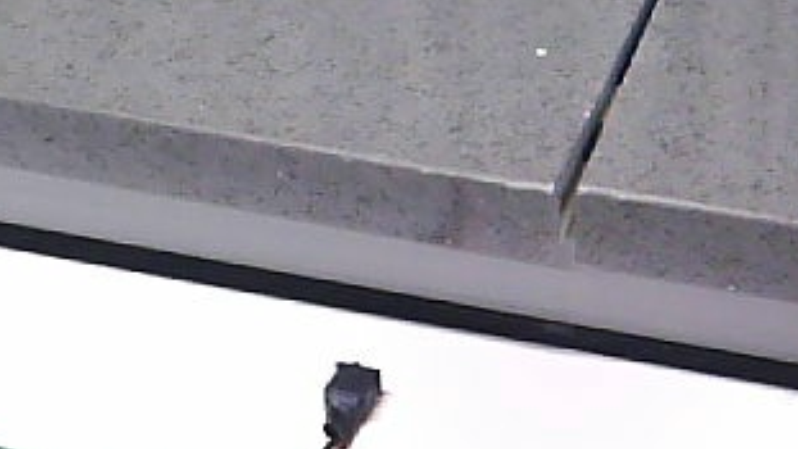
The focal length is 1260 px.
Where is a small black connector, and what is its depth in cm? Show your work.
Location: (355, 386)
Edge pixels: (328, 435), (366, 368)
Size in the image = √((366 - 328)² + (435 - 368)²) = 77 px
Physical size ≈ 3.5 cm
Depth = focal length × physical size / size in the image = 1260 × 3.5 / 77 = 57.3 cm
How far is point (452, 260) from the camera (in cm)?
57.3
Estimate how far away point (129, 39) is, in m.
0.603
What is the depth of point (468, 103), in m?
0.562
